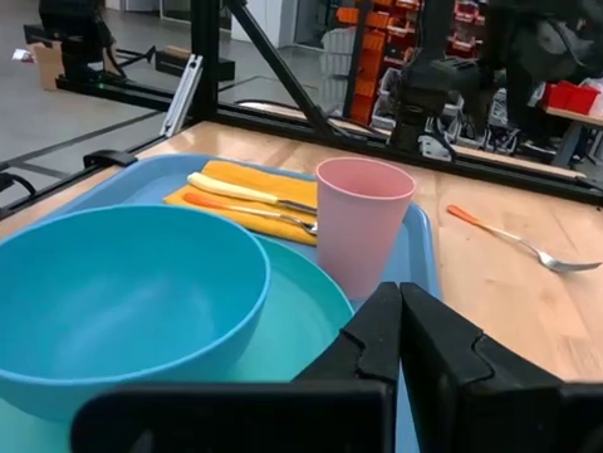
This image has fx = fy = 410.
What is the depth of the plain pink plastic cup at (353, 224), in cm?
32.5
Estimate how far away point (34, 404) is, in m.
0.17
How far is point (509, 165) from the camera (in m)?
0.73
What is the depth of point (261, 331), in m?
0.29
